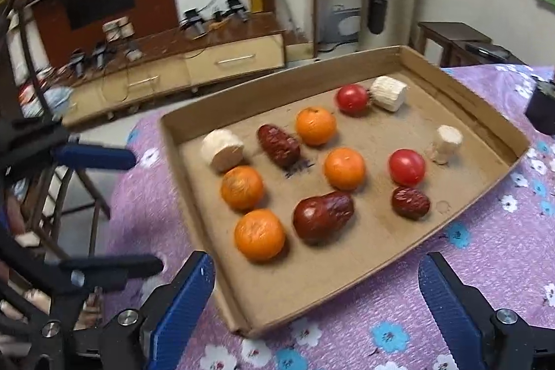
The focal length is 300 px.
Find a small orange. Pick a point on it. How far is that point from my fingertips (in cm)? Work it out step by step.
Where the fingertips would meet: pixel (317, 256), depth ≈ 12.9 cm
Small orange: pixel (259, 234), depth ≈ 18.6 cm
Ahead = object depth - fingertip depth = 18.6 - 12.9 = 5.7 cm
Right of the fingertips ≈ -3.6 cm
Down from the fingertips ≈ 0.2 cm
Distance = √(ahead² + right² + down²) = √(5.7² + (-3.6)² + 0.2²) = 6.7 cm
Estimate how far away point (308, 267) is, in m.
0.199
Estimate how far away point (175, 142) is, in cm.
26.9
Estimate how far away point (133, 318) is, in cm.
6.6
